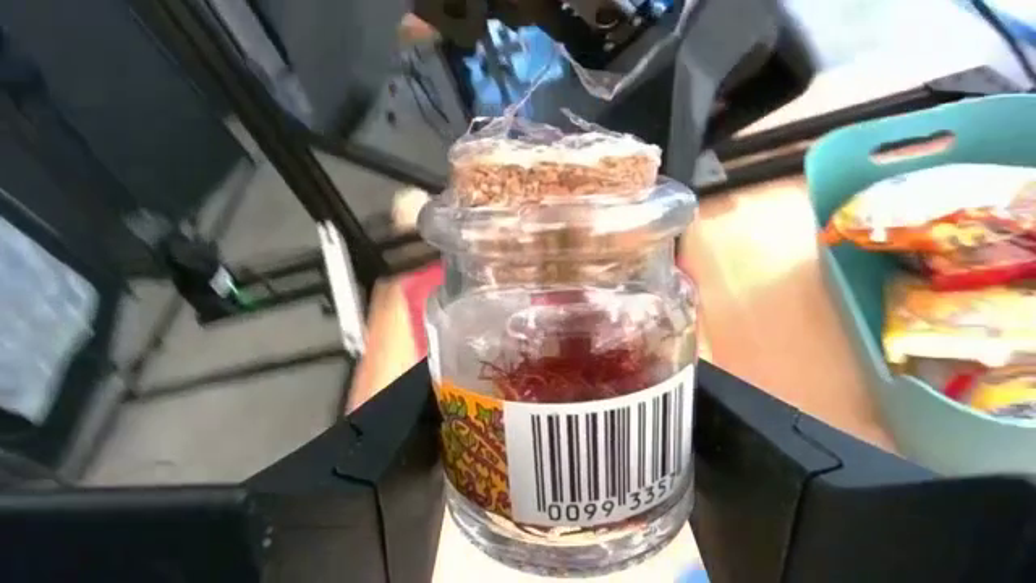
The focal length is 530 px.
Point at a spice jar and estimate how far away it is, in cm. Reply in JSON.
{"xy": [562, 321], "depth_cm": 6.5}
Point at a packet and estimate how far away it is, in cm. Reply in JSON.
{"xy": [929, 211], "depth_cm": 36.2}
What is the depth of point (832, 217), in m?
0.42
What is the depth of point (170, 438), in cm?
183.4
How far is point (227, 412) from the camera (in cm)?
182.9
